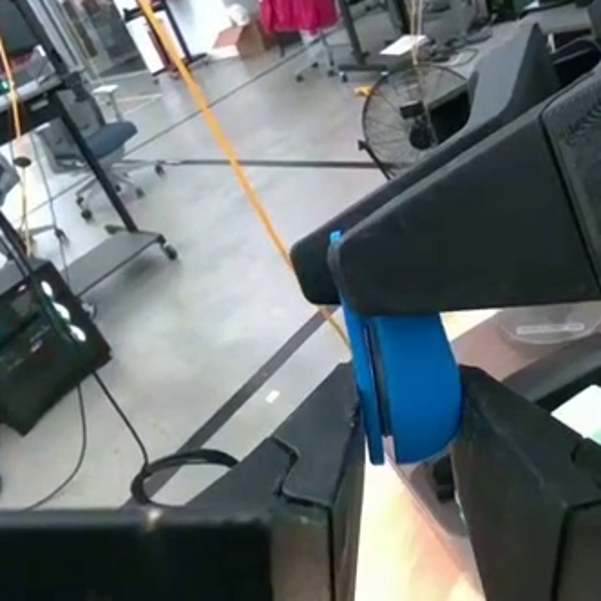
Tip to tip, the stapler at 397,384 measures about 1.0 inches.
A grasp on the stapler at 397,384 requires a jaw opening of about 0.6 inches.
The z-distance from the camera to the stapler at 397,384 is 3.6 inches.
